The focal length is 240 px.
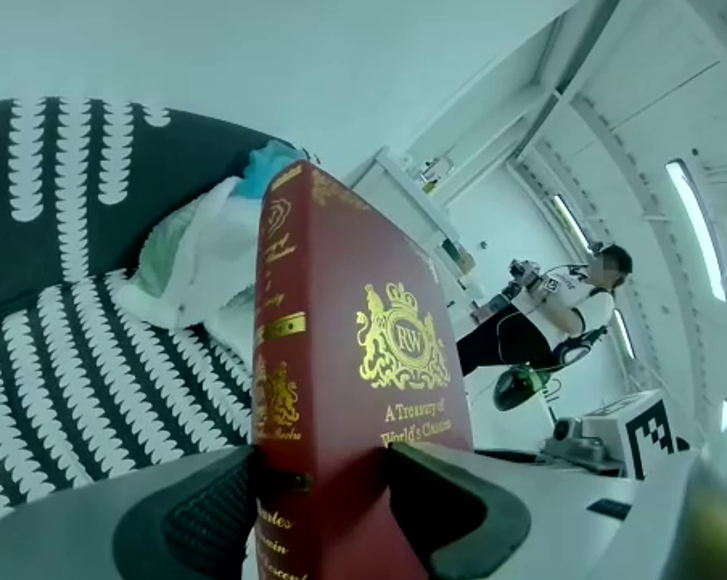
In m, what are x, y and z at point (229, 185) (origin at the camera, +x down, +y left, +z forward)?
(-0.216, 0.255, 0.424)

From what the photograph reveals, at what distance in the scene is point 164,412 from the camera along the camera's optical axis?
0.830 ft

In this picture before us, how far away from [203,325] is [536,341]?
1445mm

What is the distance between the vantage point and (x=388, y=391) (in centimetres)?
9.9

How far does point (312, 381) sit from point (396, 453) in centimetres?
4.2

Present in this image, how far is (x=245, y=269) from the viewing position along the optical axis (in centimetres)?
36.4

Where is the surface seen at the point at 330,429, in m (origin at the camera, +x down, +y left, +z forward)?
(0.047, 0.010, 0.073)

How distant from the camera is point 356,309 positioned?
0.335 ft

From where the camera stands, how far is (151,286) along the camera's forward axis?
1.069ft

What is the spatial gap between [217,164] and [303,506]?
0.54 meters

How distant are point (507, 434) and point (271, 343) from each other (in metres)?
3.39

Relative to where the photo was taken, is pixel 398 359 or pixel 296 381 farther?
pixel 398 359

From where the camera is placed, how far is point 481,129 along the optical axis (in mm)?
2272

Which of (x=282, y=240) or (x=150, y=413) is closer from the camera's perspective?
(x=282, y=240)

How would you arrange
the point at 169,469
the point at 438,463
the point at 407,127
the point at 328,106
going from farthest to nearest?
1. the point at 407,127
2. the point at 328,106
3. the point at 438,463
4. the point at 169,469

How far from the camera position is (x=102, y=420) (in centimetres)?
18.1

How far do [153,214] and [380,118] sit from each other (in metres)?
0.81

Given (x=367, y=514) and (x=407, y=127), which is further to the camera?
(x=407, y=127)

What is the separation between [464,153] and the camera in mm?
2409

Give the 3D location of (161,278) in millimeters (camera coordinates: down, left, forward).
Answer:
(-32, 345, 336)

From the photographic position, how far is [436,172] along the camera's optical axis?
4.654 feet

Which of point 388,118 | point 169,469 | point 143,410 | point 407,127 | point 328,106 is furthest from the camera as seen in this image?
point 407,127

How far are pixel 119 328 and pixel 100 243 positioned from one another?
153 mm
